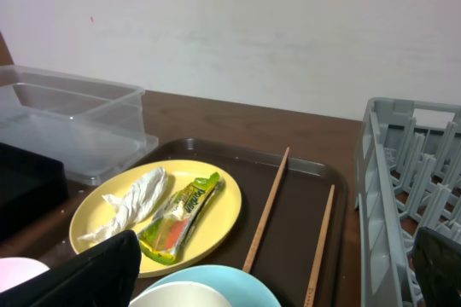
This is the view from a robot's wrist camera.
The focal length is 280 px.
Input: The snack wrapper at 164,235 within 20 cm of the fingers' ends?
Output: no
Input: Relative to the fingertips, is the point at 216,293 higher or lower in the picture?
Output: lower
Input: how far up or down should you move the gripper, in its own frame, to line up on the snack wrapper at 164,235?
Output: 13.2 cm down
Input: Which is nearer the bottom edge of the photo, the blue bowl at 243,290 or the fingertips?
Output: the blue bowl at 243,290
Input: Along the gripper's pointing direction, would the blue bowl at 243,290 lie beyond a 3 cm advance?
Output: yes
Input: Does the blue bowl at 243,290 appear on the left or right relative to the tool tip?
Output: left
